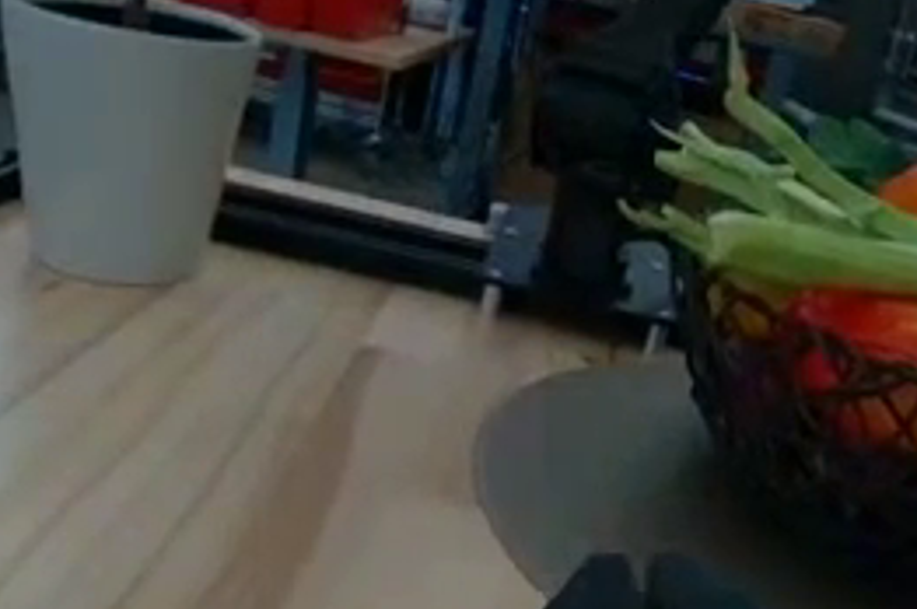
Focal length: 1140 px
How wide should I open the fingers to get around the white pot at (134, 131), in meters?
0.108
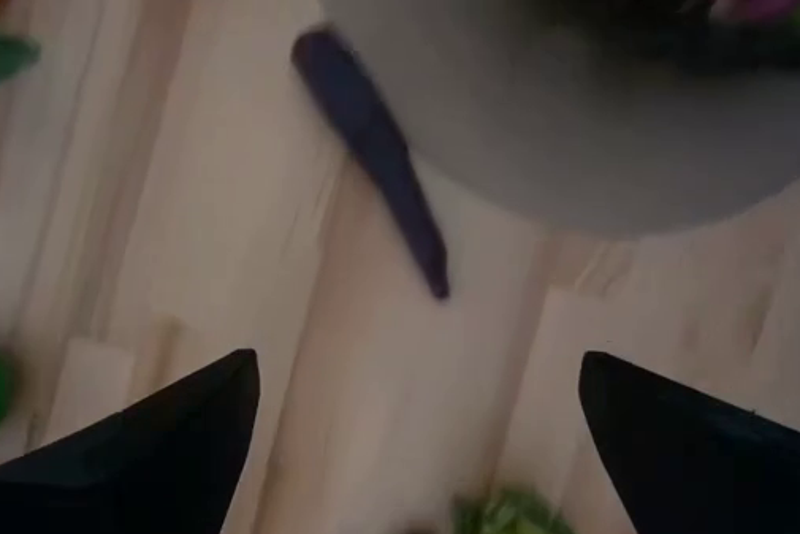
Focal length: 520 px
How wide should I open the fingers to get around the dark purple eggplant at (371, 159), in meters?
0.026
